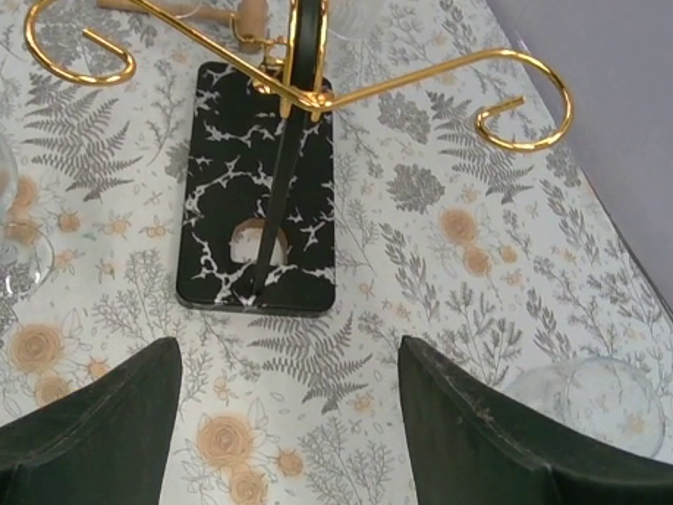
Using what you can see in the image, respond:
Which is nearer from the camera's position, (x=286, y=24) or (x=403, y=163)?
(x=403, y=163)

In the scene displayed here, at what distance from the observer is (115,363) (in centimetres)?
45.8

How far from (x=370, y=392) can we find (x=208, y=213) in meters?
0.214

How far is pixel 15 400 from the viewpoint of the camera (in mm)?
428

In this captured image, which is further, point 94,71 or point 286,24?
point 286,24

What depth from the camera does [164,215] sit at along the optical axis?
526 millimetres

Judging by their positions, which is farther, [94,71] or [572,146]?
[572,146]

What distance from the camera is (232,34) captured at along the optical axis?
63.4cm

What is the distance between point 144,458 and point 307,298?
0.394 m

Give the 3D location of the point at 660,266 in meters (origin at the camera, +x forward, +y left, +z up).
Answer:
(0.637, -0.345, -0.015)

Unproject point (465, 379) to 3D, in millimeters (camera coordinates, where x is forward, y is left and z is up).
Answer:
(113, -25, -25)

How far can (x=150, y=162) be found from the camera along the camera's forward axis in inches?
21.45

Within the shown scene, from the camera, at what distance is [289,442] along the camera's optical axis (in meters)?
0.467

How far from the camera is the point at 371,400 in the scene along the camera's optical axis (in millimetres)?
500

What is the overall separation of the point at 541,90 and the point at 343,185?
29.8 centimetres

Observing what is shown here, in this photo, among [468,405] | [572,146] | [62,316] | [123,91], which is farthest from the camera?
[572,146]

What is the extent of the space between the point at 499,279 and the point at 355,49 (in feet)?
1.006

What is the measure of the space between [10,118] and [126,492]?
535 mm

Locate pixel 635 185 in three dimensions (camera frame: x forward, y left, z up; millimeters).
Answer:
(643, -320, 71)

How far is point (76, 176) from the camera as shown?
519mm

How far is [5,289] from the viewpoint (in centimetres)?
46.1

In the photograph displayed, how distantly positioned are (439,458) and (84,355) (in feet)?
1.363

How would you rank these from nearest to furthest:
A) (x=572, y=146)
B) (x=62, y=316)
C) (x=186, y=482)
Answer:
(x=186, y=482), (x=62, y=316), (x=572, y=146)
